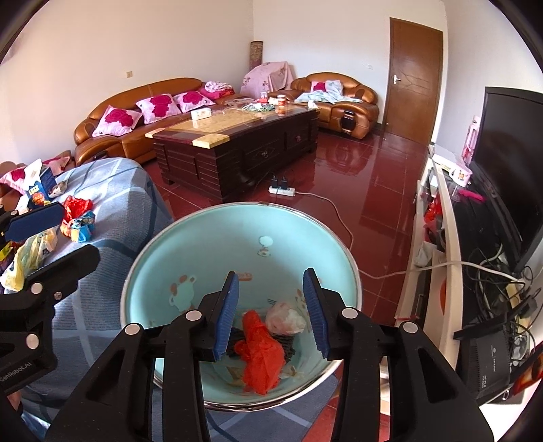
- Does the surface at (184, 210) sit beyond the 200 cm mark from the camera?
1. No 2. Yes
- 1
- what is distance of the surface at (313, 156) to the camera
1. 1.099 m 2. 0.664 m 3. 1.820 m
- 3
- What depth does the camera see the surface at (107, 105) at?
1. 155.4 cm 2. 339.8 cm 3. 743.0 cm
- 1
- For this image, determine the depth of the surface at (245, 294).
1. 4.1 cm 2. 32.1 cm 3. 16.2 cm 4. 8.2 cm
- 2
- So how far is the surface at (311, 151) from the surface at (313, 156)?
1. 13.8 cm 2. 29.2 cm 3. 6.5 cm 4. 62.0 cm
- 3
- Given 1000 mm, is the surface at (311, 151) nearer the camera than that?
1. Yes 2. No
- 2
